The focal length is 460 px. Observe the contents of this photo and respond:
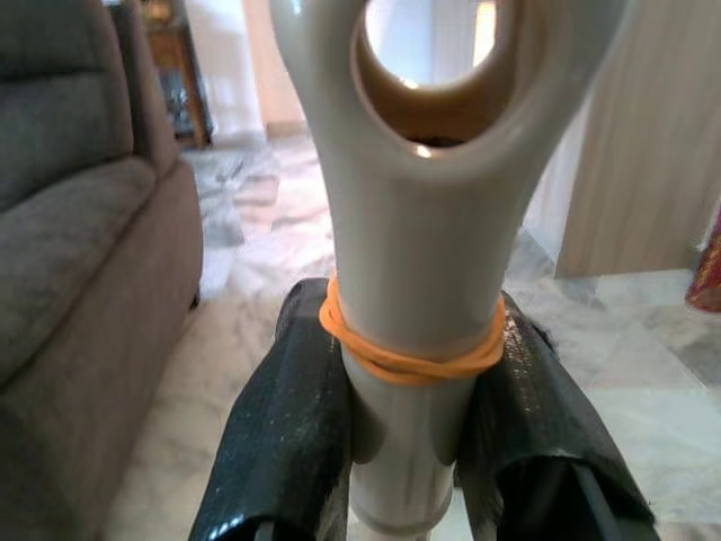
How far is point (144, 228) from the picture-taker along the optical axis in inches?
37.58

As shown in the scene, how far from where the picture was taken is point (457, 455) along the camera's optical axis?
3.00 inches

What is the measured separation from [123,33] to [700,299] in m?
1.622

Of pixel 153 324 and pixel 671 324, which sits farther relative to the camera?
pixel 671 324

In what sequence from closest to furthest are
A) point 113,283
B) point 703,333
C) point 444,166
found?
1. point 444,166
2. point 113,283
3. point 703,333

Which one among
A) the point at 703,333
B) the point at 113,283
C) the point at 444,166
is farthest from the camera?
the point at 703,333

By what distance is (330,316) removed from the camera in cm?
6.4

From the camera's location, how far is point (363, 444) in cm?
7.4

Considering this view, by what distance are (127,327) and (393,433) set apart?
0.931 meters

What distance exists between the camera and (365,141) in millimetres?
66

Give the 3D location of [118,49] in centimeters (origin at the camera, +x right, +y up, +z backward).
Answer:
(-53.8, 47.7, -100.1)

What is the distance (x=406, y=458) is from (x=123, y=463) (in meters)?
0.977

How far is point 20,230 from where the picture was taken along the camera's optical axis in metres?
0.824

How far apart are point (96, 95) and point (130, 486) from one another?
80.3 cm

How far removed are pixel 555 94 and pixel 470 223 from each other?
22mm

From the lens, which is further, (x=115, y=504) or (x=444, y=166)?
(x=115, y=504)

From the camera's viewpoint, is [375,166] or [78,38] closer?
[375,166]

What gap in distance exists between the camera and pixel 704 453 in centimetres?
92.2

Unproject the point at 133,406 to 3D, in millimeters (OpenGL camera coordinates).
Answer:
(-447, -267, -883)

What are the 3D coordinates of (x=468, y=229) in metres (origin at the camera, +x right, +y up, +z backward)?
(0.016, 0.006, -0.072)

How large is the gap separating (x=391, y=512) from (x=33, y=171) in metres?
1.107

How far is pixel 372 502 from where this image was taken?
0.085 metres

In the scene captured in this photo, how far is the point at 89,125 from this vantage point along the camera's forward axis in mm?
940
